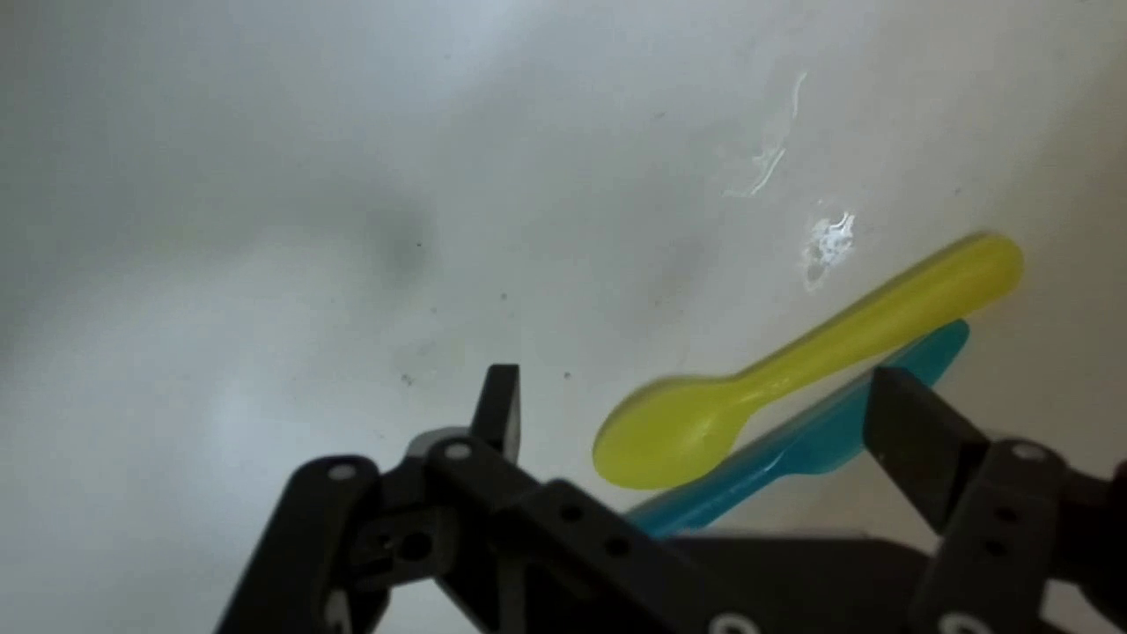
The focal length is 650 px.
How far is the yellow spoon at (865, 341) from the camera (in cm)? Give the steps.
Real size ≈ 15.9 cm
Edge pixels: (595, 467), (1021, 270)
Size in pixels = sqrt((1021 - 595)^2 + (467 - 270)^2) = 469 px
Depth = focal length * real size / size in pixels = 650 * 15.9 / 469 = 22.0 cm
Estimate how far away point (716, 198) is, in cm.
20.4
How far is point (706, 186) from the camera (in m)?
0.203
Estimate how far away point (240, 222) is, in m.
0.190
